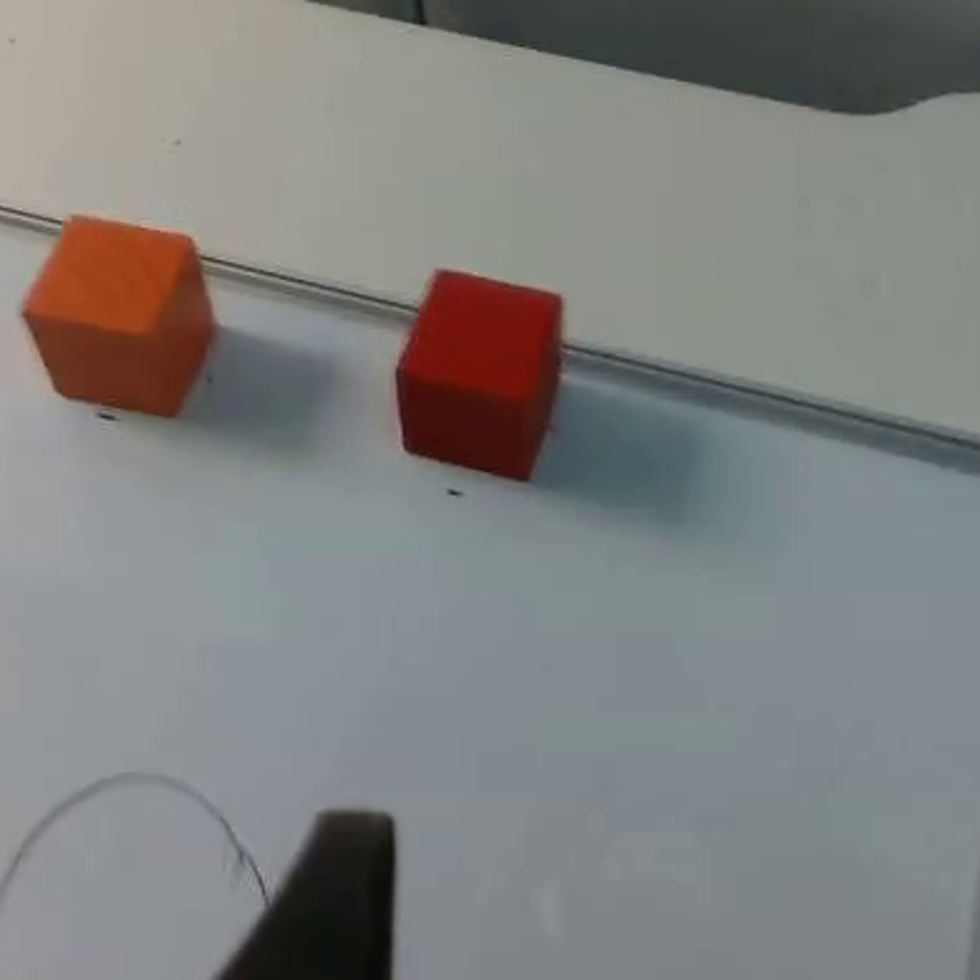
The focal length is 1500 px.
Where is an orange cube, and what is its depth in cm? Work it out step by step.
Position in the image: (120, 315)
Edges: (28, 297), (213, 334)
Apparent size = sqrt((213 - 28)^2 + (334 - 297)^2) = 189 px
Real size ≈ 7.2 cm
Distance = focal length * real size / apparent size = 1500 * 7.2 / 189 = 57.1 cm
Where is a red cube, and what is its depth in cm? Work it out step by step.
Position in the image: (483, 357)
Edges: (455, 464), (500, 284)
Apparent size = sqrt((500 - 455)^2 + (464 - 284)^2) = 186 px
Real size ≈ 6.8 cm
Distance = focal length * real size / apparent size = 1500 * 6.8 / 186 = 54.8 cm
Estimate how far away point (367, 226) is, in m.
0.633
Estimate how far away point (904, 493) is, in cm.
54.5
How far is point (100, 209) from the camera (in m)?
0.645
